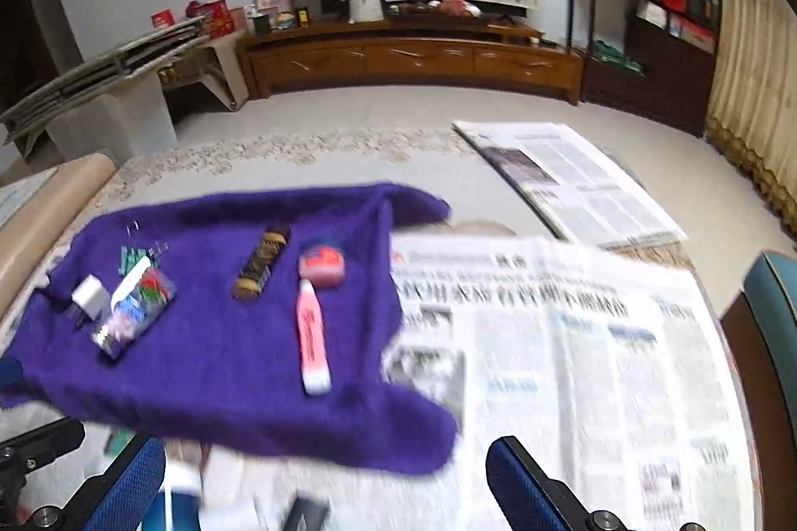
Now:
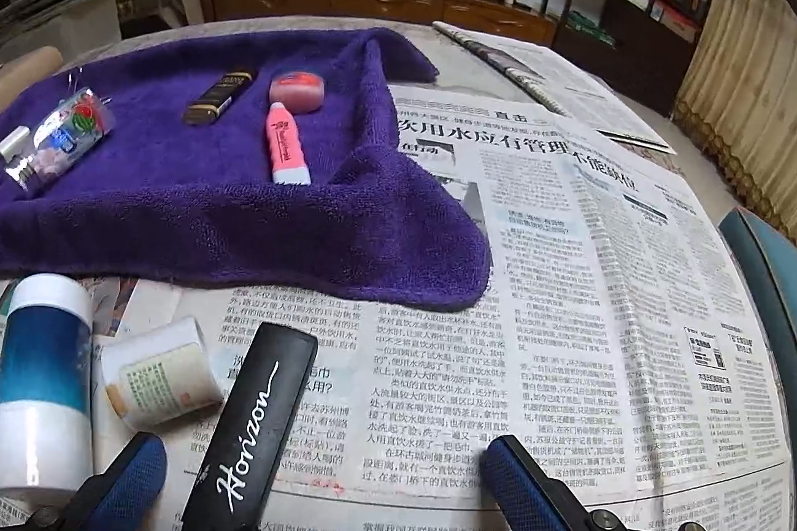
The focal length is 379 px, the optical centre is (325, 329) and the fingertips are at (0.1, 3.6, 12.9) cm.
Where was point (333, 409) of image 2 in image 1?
out of view
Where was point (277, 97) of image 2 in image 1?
[305, 276]
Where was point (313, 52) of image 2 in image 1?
[336, 209]
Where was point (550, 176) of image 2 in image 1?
[534, 334]
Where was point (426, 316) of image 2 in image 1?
[406, 485]
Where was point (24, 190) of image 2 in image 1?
[109, 354]
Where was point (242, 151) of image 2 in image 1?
[280, 336]
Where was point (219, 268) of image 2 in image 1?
[268, 450]
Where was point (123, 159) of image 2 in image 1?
[188, 332]
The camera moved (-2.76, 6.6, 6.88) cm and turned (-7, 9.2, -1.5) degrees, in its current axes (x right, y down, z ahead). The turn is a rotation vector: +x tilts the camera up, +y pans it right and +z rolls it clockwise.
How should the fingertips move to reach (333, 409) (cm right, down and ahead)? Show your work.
Match in image 1: out of view, so can't triangulate
Depth ≈ 11.9 cm
Right of the camera = (x - centre x) · depth / focal length = (333 - 325) · 11.9 / 379 = 0.3 cm
Down from the camera = (y - centre y) · depth / focal length = (409 - 329) · 11.9 / 379 = 2.5 cm
Offset = (right, down, depth) - fingertips = (0.3, 2.5, 11.9) - (0.1, 3.6, 12.9) = (0.2, -1.1, -1.0) cm
Between the fingers? maybe
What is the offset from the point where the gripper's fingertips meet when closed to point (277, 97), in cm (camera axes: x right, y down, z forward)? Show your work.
Match in image 1: (305, 276)
Lens distortion: too large to triangulate
Depth ≈ 19.2 cm
Right of the camera ≈ -2.8 cm
Down from the camera ≈ -13.7 cm
Offset = (right, down, depth) - fingertips = (-2.8, -13.7, 19.2) - (0.1, 3.6, 12.9) = (-2.9, -17.3, 6.3) cm
Between the fingers? no
